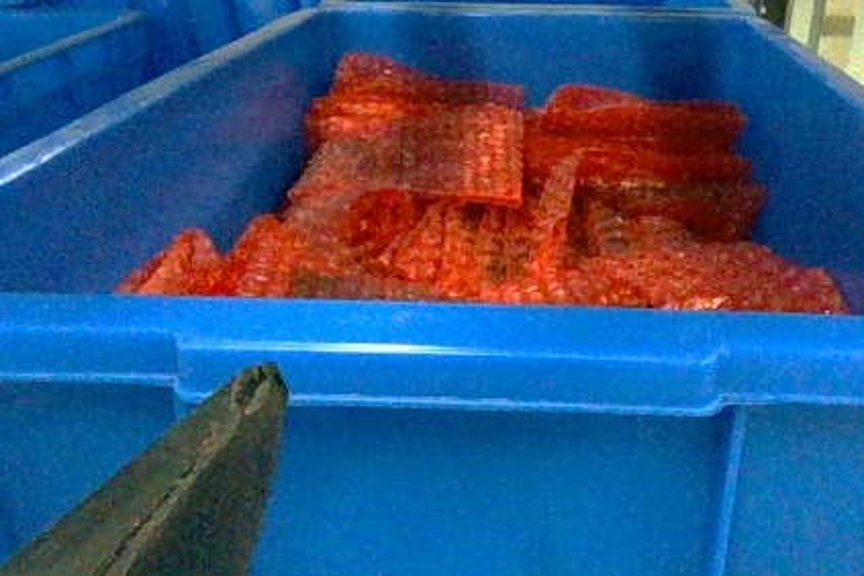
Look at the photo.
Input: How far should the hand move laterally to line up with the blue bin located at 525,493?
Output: left by 13 mm
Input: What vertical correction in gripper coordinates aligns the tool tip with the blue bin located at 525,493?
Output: down by 101 mm
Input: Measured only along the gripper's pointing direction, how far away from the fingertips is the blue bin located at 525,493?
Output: 73 mm
